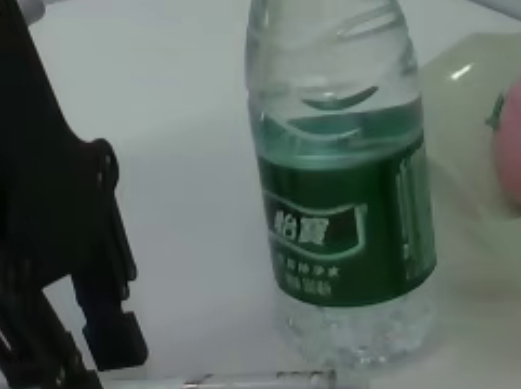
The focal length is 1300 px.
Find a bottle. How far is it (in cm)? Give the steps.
Location: (327, 50)
Endpoints: (252, 120), (420, 100)
Apparent span = √((420 - 252)² + (120 - 100)²) = 169 px
True span ≈ 5.8 cm
Distance = focal length · true span / apparent span = 1300 · 5.8 / 169 = 44.6 cm
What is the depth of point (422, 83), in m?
0.59
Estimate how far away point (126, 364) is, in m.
0.48
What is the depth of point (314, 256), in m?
0.45
